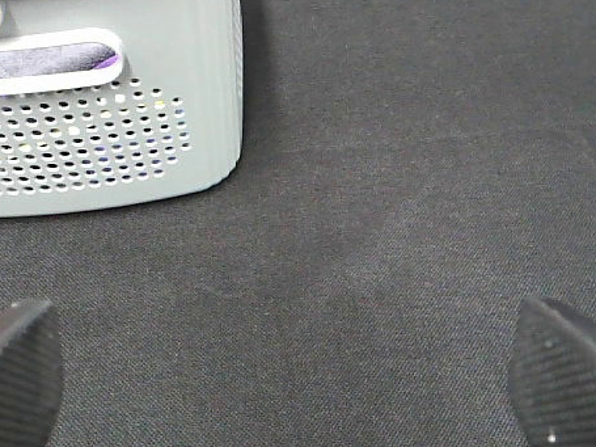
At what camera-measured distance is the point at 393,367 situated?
0.37 meters

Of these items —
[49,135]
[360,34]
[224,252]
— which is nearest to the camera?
[49,135]

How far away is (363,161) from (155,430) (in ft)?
0.71

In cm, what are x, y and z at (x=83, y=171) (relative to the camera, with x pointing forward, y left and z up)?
(38.6, 12.9, 3.2)

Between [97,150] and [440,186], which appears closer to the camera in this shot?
[97,150]

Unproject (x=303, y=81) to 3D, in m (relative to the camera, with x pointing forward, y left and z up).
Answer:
(0.498, -0.004, 0.111)

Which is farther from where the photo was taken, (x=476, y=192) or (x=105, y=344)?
(x=476, y=192)

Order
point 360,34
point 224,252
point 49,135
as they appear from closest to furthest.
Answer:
point 49,135, point 224,252, point 360,34

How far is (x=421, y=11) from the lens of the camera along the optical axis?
21.65 inches

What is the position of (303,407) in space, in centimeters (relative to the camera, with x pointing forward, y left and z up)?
(35.4, -0.3, -9.7)

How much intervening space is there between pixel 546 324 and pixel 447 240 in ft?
1.01

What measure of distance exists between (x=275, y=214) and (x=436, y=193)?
0.11m

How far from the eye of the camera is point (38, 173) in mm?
383

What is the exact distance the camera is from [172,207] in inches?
16.82

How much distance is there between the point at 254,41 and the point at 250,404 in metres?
0.30

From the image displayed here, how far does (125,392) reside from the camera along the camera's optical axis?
36.0 centimetres

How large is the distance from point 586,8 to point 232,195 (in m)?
0.35

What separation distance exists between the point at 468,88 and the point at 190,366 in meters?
0.29

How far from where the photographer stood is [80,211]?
1.393 feet

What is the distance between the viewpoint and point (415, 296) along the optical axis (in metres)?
0.39

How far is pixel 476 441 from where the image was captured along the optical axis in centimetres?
34.4

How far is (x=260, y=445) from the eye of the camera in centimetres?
34.4

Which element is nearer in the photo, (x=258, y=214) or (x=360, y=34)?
(x=258, y=214)
